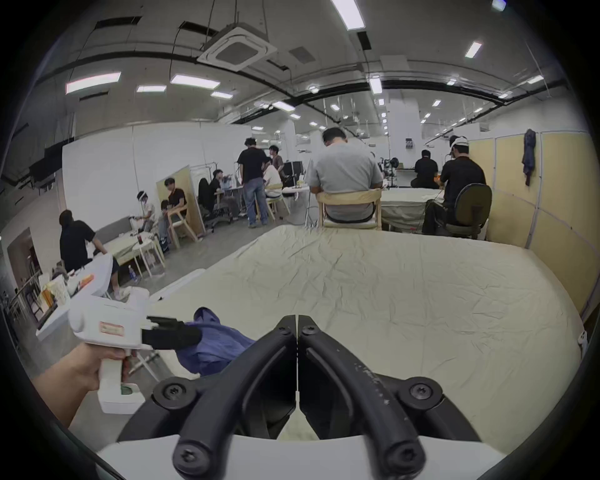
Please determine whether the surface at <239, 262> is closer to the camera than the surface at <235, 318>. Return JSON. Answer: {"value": false}
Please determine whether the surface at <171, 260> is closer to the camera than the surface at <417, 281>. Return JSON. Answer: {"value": false}
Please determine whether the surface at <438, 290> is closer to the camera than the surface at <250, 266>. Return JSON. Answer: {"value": true}
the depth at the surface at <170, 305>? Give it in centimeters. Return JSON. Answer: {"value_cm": 64.7}
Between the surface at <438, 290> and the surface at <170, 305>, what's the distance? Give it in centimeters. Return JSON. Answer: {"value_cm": 114.2}
